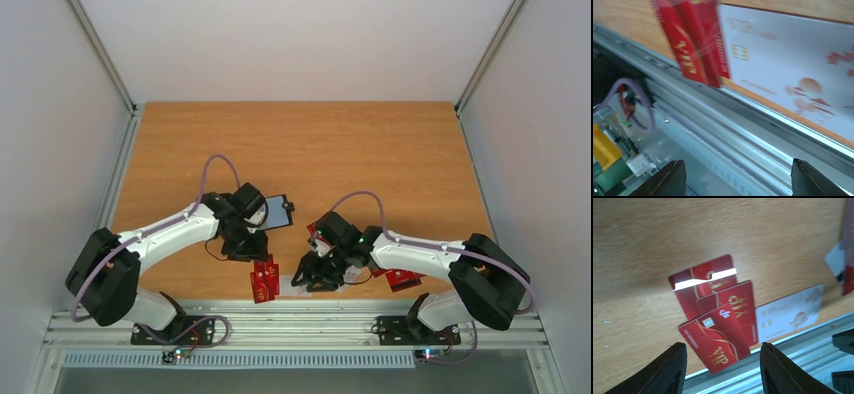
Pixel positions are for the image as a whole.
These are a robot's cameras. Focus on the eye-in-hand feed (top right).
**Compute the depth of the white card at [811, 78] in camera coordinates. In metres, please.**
0.104m.

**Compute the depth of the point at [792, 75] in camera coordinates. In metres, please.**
0.112m.

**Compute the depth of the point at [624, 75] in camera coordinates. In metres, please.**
0.319m.

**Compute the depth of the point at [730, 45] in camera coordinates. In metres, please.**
0.134m.

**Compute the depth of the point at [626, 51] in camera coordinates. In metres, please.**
0.311m.

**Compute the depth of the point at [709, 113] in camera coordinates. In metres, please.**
0.211m.

